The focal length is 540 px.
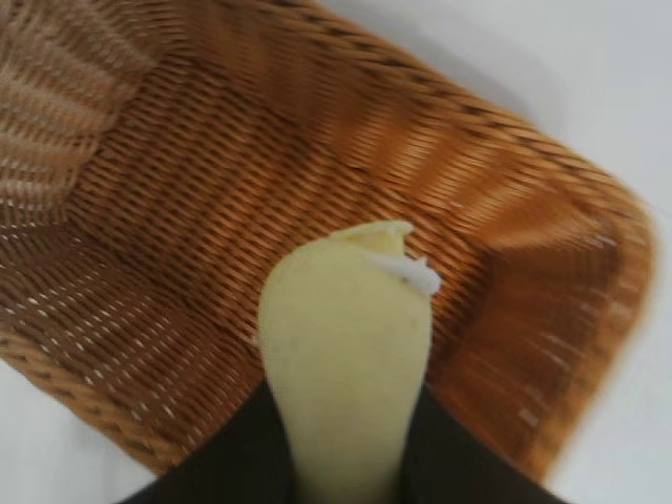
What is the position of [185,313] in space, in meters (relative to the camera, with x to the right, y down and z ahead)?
(-0.077, 0.037, 0.271)

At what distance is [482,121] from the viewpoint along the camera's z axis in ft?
0.669

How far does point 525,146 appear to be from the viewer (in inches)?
7.99

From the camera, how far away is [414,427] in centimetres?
8.3

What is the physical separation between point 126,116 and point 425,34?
0.164m

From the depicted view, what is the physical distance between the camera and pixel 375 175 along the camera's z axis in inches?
10.85

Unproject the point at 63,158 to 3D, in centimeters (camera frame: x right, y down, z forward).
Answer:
(-13.8, -4.1, 27.3)

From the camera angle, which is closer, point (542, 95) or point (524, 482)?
point (524, 482)

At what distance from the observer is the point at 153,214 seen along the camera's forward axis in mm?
282

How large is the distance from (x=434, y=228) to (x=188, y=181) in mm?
130

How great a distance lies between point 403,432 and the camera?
81mm

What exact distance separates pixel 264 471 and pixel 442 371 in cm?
21.0

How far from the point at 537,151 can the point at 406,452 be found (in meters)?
0.155

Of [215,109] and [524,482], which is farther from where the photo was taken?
[215,109]

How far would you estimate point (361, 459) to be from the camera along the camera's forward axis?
7.8cm

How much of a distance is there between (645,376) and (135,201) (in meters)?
0.272

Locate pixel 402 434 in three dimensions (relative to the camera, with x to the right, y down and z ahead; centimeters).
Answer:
(0.9, 2.9, 8.1)

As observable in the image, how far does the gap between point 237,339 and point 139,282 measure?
5.7 centimetres

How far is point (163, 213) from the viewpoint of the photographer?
0.923ft

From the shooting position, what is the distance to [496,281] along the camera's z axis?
0.887 feet
